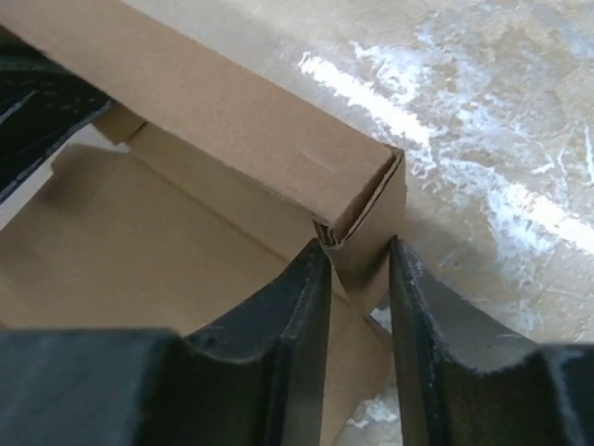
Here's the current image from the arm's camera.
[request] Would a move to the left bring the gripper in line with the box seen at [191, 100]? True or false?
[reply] True
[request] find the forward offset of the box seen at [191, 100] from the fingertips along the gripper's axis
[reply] 13 mm
